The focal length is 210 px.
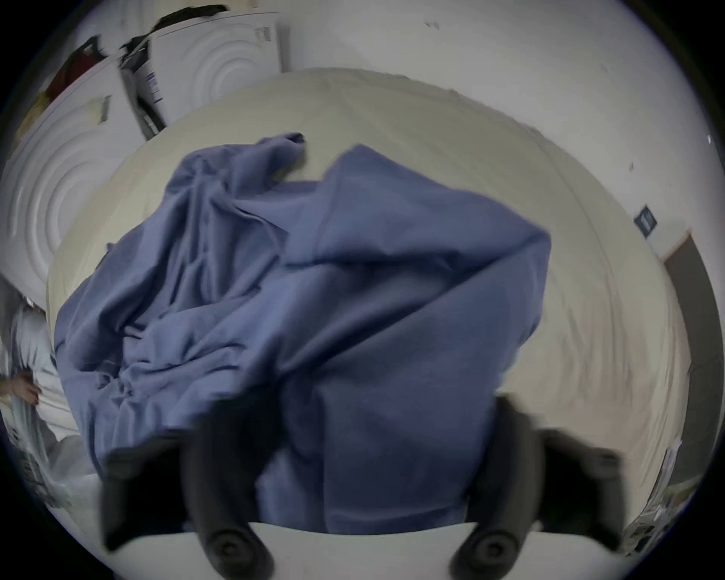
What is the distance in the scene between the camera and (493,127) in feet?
0.76

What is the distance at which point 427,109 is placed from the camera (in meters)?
0.22

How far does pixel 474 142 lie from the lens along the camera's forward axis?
7.68 inches

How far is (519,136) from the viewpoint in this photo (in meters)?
0.24

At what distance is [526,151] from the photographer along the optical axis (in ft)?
0.69

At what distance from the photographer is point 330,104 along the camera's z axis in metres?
0.21

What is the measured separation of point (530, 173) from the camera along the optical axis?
0.18m

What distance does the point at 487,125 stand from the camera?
23.3 cm
